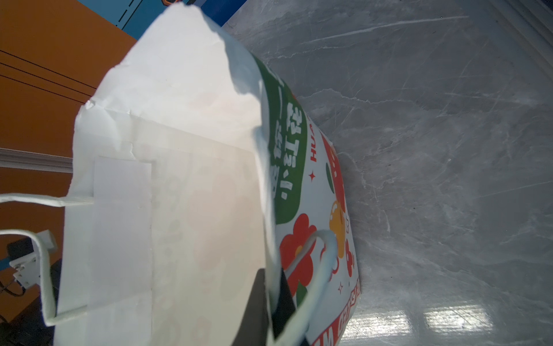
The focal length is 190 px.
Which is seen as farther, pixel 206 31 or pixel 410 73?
pixel 410 73

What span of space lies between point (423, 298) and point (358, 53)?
332mm

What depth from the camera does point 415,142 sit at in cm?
25.8

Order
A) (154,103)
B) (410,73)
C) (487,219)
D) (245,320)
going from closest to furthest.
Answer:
(245,320)
(154,103)
(487,219)
(410,73)

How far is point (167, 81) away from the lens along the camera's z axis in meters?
0.108

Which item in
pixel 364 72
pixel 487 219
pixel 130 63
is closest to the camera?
pixel 130 63

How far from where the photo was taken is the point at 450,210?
0.762 feet

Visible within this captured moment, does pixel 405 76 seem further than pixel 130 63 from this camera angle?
Yes

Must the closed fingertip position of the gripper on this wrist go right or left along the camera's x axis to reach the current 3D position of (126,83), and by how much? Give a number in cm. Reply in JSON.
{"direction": "left", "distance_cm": 8.3}

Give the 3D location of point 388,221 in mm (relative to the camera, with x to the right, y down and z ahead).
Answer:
(160, 68, 261)

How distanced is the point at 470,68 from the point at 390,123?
0.336ft

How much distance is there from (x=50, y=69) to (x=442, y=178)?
0.824 m

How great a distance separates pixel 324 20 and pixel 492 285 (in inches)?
16.42

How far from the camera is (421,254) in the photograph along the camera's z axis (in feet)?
0.787

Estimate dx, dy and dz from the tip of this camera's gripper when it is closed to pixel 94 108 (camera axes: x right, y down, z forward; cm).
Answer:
(-11.6, -8.7, 3.5)

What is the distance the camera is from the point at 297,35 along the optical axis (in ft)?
1.230

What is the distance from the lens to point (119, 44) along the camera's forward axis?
47.5 centimetres

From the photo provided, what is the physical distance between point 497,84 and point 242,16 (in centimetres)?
47.3

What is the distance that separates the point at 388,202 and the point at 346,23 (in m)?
0.281

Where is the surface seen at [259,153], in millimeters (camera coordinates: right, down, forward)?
(-3, -4, 63)

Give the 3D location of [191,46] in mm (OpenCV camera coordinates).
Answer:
(-34, -48, 83)

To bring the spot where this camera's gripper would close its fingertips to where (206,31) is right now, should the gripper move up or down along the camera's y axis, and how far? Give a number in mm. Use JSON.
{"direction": "up", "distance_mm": 100}

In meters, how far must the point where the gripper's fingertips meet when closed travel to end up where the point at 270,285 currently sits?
0.020

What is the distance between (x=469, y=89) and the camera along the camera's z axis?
0.238 m

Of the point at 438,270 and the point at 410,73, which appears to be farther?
the point at 410,73

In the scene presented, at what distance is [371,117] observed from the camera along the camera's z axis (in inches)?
11.39

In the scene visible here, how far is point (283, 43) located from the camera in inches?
15.28
